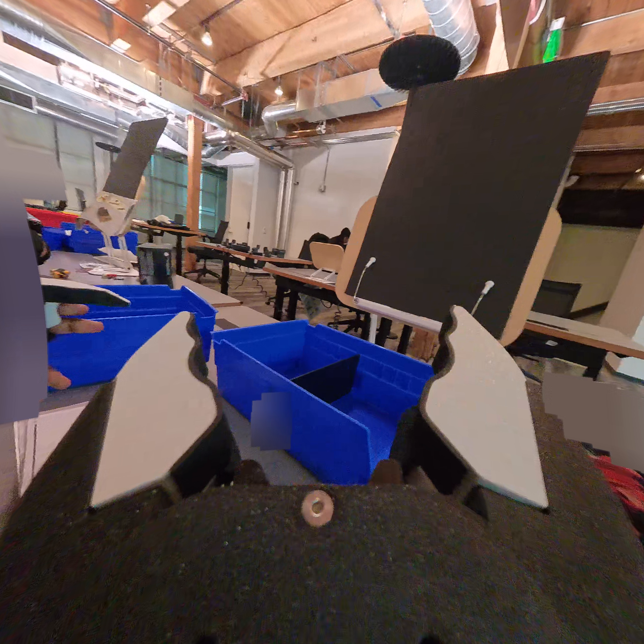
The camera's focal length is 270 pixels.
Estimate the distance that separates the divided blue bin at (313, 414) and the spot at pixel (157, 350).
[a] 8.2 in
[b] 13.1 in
a
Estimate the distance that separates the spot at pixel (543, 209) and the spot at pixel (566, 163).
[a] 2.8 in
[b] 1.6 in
a
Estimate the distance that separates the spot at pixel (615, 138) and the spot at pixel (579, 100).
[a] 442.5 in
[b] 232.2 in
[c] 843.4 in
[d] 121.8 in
b
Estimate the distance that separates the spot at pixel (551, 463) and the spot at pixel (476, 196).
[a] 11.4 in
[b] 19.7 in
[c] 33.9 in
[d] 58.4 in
b
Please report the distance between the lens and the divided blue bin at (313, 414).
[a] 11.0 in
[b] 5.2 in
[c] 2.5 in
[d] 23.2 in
a
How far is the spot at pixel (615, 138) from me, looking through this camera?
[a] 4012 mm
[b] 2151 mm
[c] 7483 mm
a
